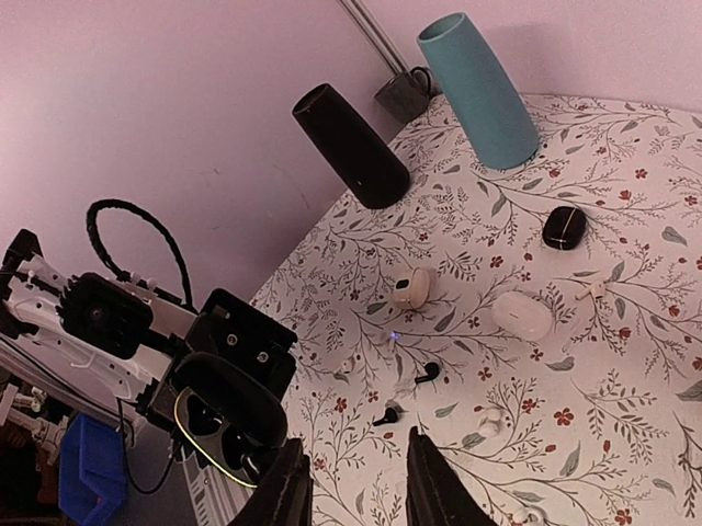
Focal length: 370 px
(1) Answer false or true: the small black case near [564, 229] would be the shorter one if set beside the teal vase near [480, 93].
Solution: true
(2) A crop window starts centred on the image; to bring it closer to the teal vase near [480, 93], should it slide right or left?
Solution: right
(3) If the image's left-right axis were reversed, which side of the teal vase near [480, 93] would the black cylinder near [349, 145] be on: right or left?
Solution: right
